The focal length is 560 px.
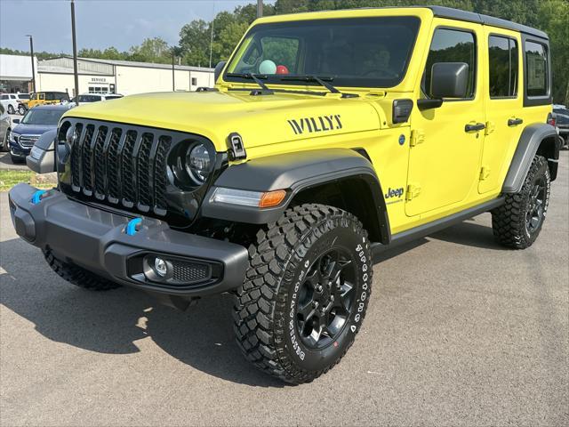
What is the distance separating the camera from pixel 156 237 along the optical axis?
2.59 m

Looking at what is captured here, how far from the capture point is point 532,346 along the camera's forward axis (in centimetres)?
348

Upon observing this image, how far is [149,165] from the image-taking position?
2.83 m

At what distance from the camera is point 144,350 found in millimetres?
3377

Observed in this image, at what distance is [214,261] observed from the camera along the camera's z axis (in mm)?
2453

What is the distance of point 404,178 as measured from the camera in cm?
363

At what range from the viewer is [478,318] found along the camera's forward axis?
12.8 ft

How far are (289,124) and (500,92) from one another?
2.55m

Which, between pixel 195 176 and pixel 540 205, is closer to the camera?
pixel 195 176

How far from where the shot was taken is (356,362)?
10.7ft

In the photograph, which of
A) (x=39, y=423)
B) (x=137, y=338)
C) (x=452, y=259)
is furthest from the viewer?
(x=452, y=259)

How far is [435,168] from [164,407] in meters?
2.39

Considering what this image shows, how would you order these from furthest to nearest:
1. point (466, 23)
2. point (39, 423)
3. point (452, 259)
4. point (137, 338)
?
1. point (452, 259)
2. point (466, 23)
3. point (137, 338)
4. point (39, 423)

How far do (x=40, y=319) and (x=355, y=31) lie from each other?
295 cm

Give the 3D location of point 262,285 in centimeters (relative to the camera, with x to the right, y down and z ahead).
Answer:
(-10, 34, 267)

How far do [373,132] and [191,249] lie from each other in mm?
1435

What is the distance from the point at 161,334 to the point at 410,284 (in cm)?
208

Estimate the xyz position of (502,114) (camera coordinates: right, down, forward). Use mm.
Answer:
(1839, -835, 4684)

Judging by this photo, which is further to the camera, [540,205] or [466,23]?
[540,205]

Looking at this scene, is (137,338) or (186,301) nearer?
(186,301)

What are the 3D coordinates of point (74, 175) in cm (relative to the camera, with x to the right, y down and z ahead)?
(-125, -22, 330)

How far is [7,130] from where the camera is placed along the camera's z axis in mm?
15188

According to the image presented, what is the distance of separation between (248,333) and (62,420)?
0.98 m
